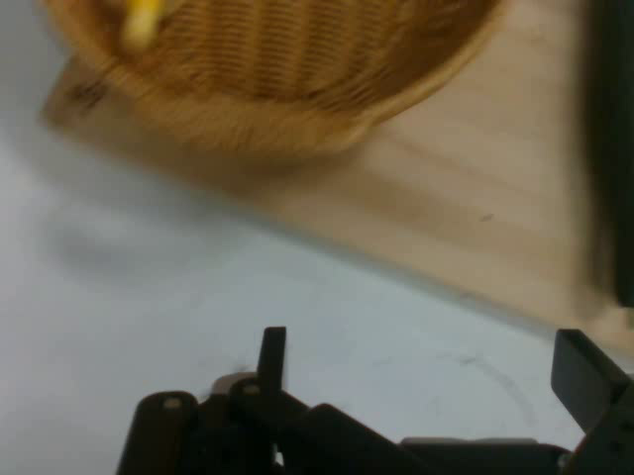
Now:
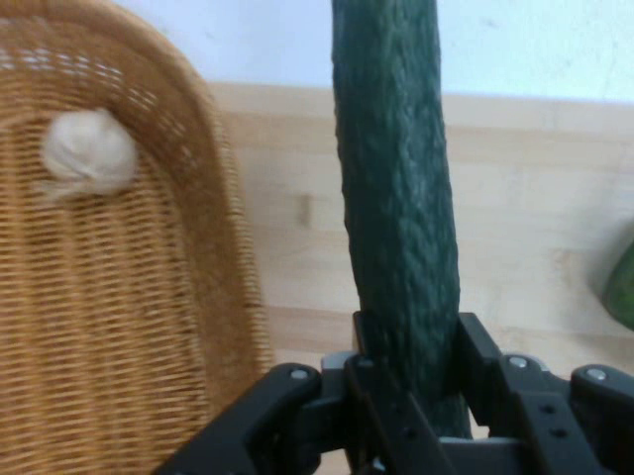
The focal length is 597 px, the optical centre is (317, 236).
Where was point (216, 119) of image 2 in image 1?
out of view
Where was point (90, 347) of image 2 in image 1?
out of view
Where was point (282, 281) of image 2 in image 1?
out of view
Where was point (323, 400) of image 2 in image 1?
moved
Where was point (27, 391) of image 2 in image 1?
out of view
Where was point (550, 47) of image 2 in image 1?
out of view
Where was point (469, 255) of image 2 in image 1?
out of view
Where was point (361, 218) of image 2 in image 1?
out of view
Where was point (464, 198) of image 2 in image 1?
out of view
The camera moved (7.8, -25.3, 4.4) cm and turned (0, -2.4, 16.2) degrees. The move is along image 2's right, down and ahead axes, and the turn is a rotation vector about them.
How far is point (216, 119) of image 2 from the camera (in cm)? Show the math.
In image 1: out of view, so can't triangulate
Depth by eye ≈ 29.4 cm
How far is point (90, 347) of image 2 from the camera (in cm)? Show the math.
In image 1: out of view, so can't triangulate
Depth by eye ≈ 33.4 cm
